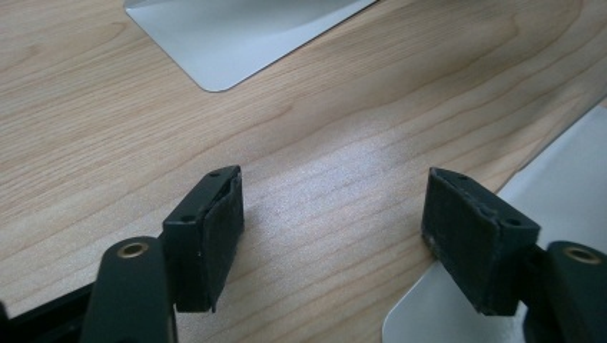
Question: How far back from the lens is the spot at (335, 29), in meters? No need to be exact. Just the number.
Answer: 0.16

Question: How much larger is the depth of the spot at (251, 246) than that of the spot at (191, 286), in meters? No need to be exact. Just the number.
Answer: 0.04

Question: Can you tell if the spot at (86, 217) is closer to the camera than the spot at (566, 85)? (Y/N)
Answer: Y

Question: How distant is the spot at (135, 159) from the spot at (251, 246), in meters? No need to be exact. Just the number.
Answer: 0.06

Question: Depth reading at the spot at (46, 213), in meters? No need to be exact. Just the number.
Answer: 0.11

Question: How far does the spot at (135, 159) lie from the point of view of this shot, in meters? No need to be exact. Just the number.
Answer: 0.12

